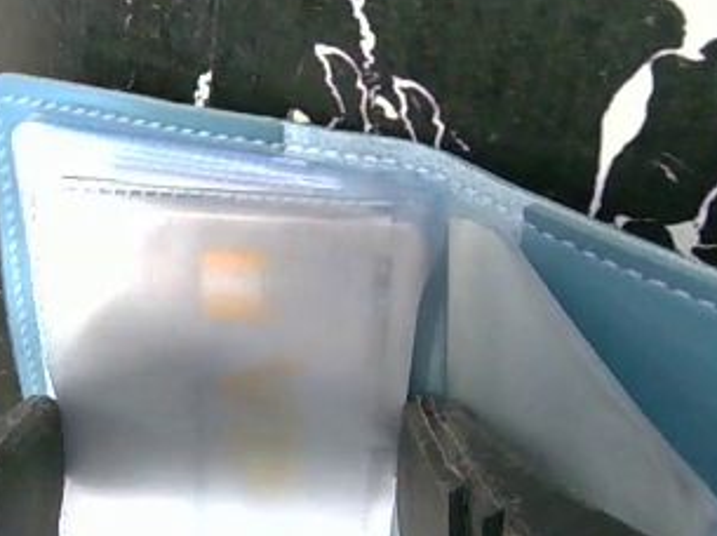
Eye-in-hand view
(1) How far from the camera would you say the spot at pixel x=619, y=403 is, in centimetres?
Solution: 12 centimetres
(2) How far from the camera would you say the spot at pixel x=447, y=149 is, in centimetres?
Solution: 13 centimetres
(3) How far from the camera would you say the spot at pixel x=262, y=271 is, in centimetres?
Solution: 13 centimetres
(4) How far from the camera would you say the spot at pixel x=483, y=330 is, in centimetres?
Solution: 13 centimetres
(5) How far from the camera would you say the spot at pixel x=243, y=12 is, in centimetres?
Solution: 14 centimetres
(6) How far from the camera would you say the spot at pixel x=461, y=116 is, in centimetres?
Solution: 13 centimetres
